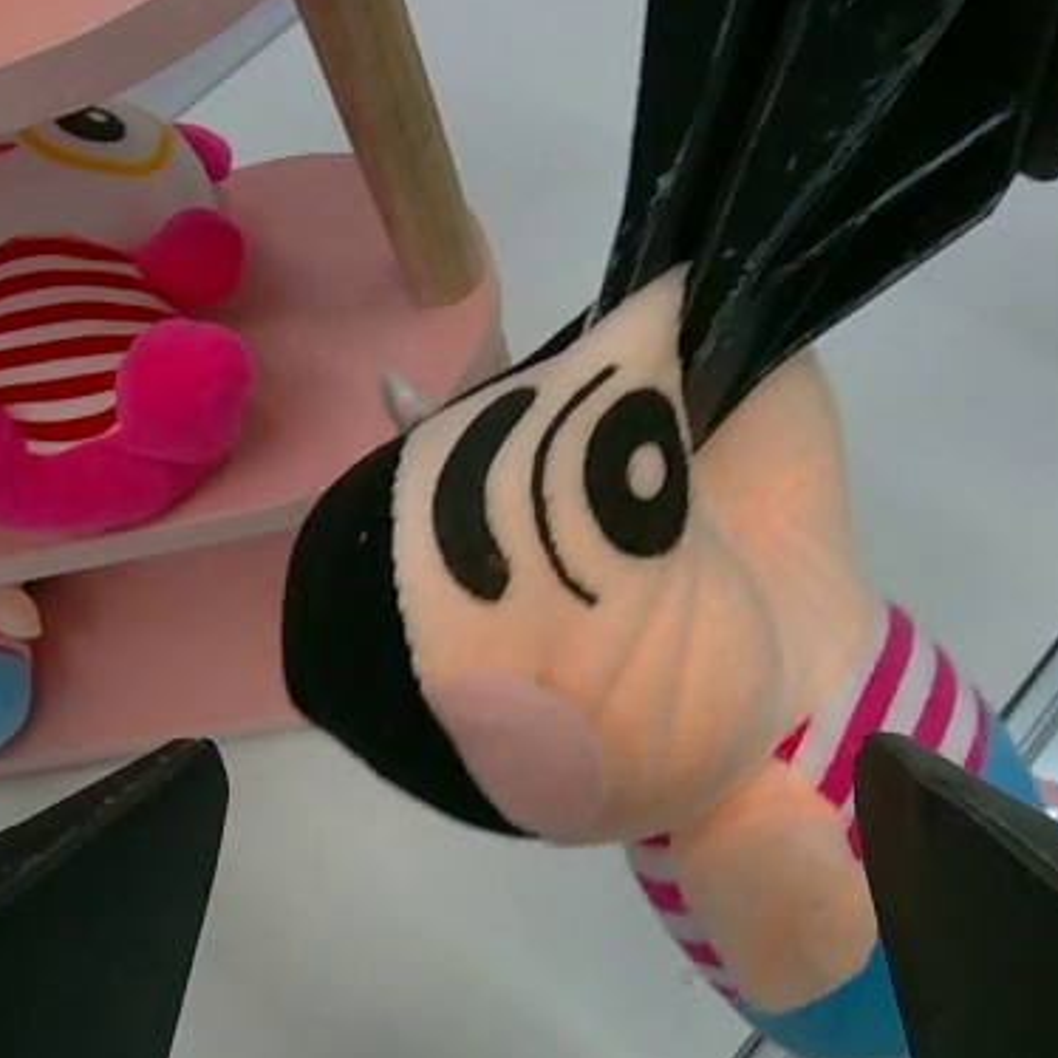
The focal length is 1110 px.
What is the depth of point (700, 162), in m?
0.15
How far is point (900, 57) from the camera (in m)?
0.13
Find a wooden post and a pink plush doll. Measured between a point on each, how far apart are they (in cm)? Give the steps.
Wooden post: pixel (357, 77), depth ~ 32.5 cm
Pink plush doll: pixel (43, 267), depth ~ 35.0 cm
Gap in the image plane ~ 11.4 cm
Depth gap = 35.0 - 32.5 = 2.5 cm
Total distance = sqrt(gap in the image plane**2 + depth gap**2) = sqrt(11.4**2 + 2.5**2) = 11.7 cm
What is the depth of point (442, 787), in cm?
16.2
